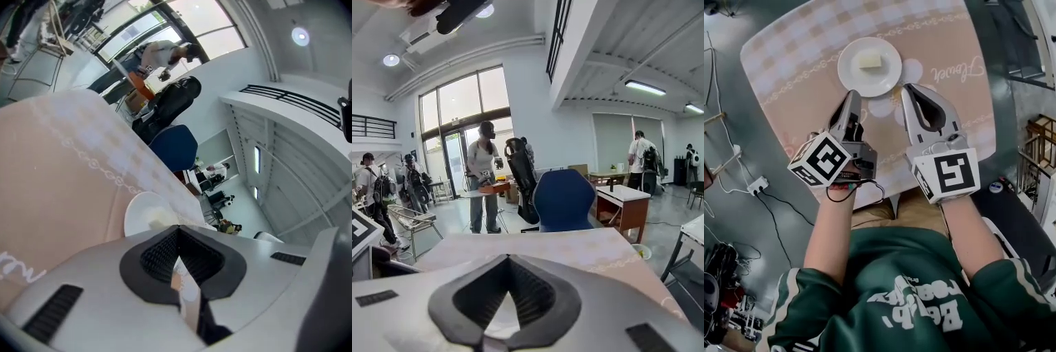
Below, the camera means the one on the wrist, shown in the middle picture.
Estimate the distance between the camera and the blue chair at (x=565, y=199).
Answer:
Maybe 0.89 m.
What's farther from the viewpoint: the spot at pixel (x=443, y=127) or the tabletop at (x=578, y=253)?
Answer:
Probably the spot at pixel (x=443, y=127).
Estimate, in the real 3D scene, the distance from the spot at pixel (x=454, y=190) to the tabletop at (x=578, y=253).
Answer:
4.56 m
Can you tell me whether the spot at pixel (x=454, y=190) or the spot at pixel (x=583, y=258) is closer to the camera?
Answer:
Pretty sure it's the spot at pixel (x=583, y=258).
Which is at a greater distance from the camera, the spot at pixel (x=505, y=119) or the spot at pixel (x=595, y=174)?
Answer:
I think the spot at pixel (x=505, y=119).
